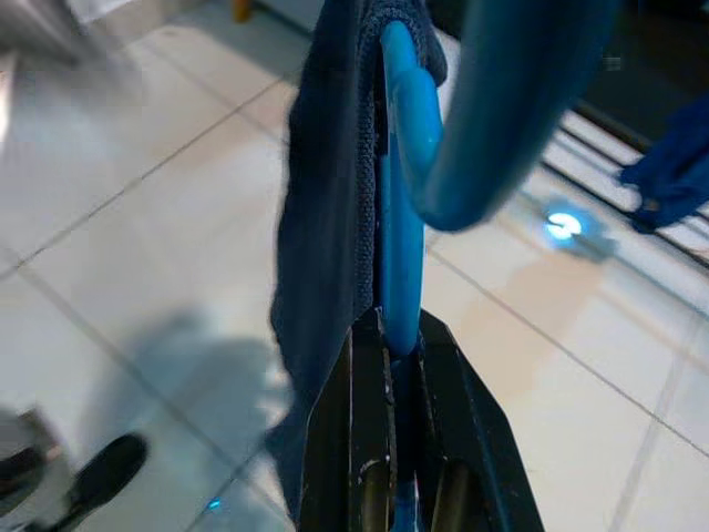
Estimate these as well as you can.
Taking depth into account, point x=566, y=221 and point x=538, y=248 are 105 millimetres apart.
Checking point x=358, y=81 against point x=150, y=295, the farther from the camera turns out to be point x=150, y=295.
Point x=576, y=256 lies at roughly 934 millimetres from the camera.
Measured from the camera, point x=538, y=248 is 931 millimetres away.
